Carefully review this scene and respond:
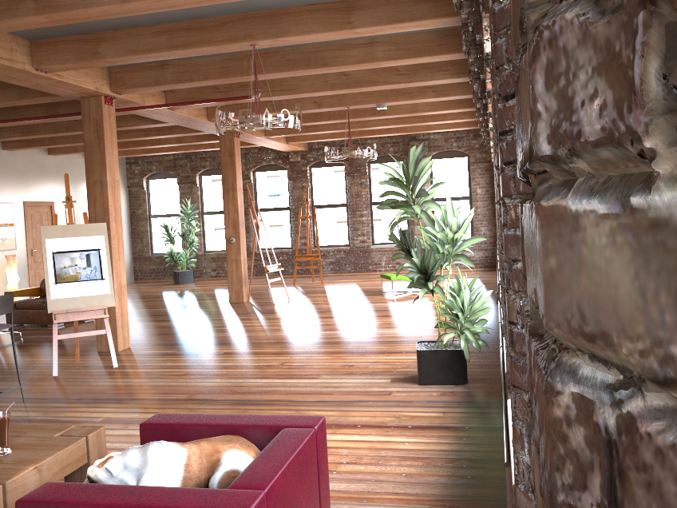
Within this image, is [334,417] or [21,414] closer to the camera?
[334,417]

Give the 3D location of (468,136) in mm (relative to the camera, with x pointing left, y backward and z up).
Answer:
(-3007, -16430, 2715)

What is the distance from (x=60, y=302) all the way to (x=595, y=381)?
7817 millimetres

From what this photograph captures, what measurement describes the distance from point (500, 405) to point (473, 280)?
4.43 feet

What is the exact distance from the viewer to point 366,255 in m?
17.2

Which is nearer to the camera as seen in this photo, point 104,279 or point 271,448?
point 271,448

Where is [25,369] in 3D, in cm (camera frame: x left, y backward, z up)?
(345, -774, -127)

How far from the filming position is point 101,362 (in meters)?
7.93

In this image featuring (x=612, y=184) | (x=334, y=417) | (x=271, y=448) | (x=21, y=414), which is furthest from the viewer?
(x=21, y=414)

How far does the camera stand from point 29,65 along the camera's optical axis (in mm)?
6828

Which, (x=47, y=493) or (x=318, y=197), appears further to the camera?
(x=318, y=197)

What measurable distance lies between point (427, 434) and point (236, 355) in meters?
3.53

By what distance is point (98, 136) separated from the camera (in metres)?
8.36

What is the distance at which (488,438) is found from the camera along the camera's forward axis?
4683mm

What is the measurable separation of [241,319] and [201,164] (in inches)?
319

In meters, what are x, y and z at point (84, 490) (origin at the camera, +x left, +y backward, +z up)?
(0.90, -2.51, -0.84)

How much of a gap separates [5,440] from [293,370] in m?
4.07

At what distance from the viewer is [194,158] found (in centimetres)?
1790

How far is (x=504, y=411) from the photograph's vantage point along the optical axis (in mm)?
4078

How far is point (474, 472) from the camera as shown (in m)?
4.11

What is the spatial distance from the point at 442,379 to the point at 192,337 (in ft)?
13.9

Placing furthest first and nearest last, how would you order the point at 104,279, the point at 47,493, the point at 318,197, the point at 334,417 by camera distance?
the point at 318,197, the point at 104,279, the point at 334,417, the point at 47,493

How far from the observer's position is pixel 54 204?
15.3 m
